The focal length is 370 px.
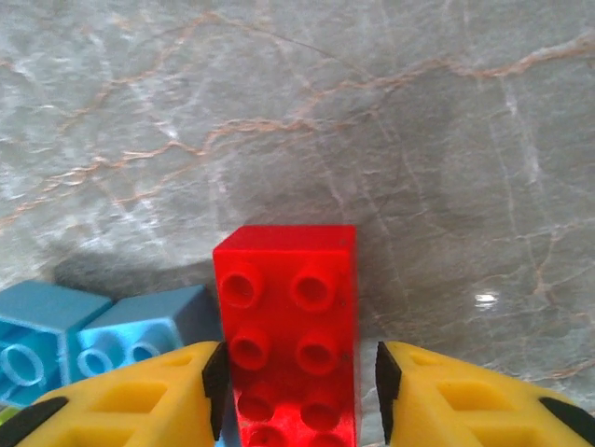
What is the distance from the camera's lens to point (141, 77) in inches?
3.78

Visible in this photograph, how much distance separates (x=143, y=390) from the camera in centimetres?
7.1

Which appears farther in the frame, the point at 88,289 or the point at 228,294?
the point at 88,289

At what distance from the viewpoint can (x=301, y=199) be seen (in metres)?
0.096

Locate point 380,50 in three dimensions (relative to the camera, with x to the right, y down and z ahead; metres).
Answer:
(0.019, -0.039, 0.081)

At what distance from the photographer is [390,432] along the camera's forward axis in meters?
0.086

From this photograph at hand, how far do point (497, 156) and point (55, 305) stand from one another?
0.127 meters

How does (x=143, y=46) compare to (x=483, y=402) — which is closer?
(x=483, y=402)

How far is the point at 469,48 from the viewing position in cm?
7.7

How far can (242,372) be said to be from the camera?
0.091 m

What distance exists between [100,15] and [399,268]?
102 millimetres

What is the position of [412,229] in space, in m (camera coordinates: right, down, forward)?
(0.029, 0.001, 0.091)

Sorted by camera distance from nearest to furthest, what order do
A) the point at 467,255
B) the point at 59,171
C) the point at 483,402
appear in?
the point at 483,402 → the point at 467,255 → the point at 59,171

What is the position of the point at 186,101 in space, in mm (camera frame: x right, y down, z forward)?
(-29, -32, 95)

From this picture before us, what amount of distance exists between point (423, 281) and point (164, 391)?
6.6 cm

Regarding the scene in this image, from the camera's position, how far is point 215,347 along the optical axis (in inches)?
3.37

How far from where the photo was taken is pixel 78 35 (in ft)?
0.317

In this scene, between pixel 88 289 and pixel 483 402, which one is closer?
pixel 483 402

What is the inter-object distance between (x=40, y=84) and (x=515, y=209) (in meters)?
0.131

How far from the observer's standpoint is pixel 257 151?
3.72 inches

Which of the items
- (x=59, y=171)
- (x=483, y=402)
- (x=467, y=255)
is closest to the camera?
(x=483, y=402)

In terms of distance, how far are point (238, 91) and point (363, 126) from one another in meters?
0.032

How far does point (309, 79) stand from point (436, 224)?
0.047 meters
